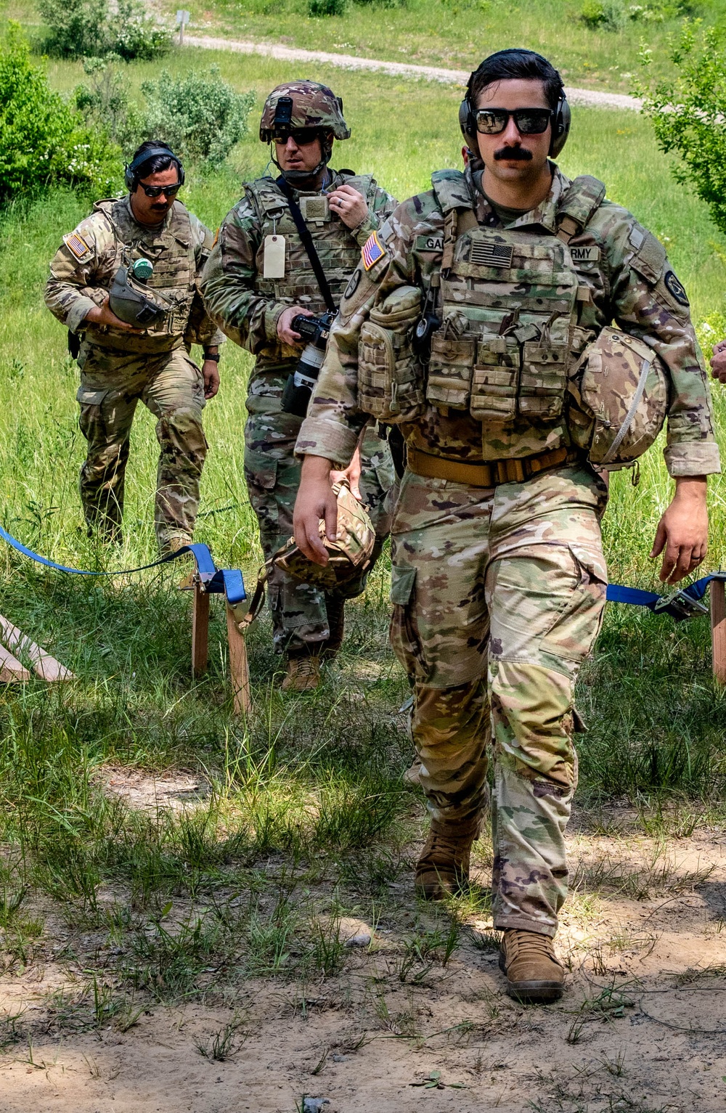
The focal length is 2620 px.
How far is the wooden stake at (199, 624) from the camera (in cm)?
997.7
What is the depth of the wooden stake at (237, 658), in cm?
927.3
